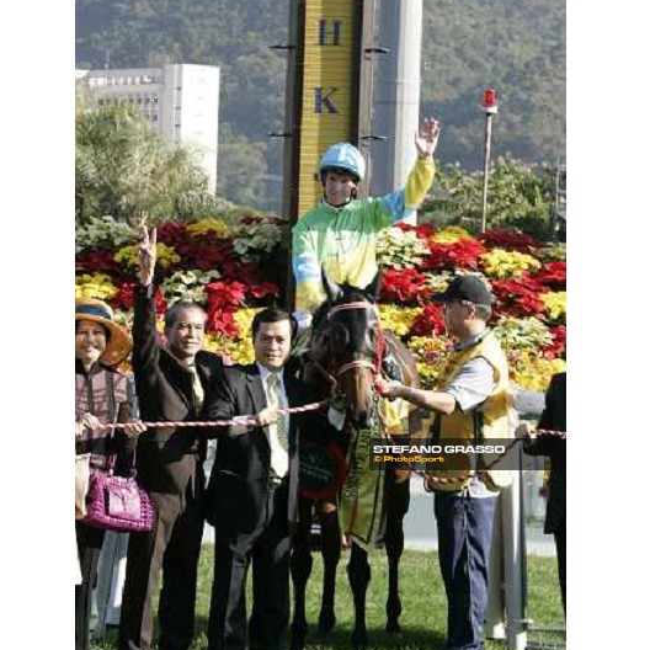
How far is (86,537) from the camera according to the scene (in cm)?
1414

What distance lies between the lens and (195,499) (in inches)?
567

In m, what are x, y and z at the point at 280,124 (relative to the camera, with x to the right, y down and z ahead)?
(-0.19, -0.84, 15.66)

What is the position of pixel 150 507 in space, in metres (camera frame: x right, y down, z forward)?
(-0.66, 0.69, 14.17)

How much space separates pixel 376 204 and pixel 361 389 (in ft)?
4.31

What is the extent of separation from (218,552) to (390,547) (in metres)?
1.23

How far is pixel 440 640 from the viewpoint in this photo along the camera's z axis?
1510 cm

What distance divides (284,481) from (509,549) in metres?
1.21

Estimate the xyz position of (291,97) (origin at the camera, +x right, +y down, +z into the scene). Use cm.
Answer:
(-14, -95, 1568)

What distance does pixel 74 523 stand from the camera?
544 inches

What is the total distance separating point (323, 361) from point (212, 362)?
18.4 inches

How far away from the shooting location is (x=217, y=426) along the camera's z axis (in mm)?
14151

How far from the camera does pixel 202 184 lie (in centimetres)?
1553

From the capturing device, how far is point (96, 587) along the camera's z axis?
15733mm

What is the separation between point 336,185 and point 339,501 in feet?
4.18

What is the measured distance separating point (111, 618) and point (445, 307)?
90.3 inches

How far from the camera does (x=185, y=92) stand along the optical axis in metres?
15.4

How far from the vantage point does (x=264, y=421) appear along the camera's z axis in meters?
14.2
